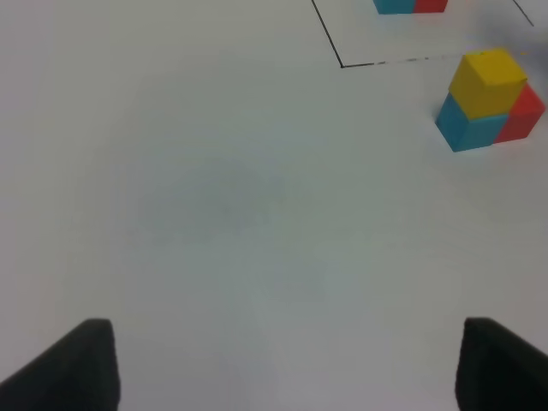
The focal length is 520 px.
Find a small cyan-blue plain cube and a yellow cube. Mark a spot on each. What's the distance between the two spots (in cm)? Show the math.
Small cyan-blue plain cube: pixel (465, 134), depth ≈ 45.4 cm
Yellow cube: pixel (488, 83), depth ≈ 40.9 cm
Gap in the image plane ≈ 3.4 cm
Depth gap = 45.4 - 40.9 = 4.5 cm
Distance = √(gap in the image plane² + depth gap²) = √(3.4² + 4.5²) = 5.6 cm
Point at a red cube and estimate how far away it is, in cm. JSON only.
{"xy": [527, 109], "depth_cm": 45.1}
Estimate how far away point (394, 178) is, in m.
0.439
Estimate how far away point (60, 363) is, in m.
0.092
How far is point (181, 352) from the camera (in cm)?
33.5
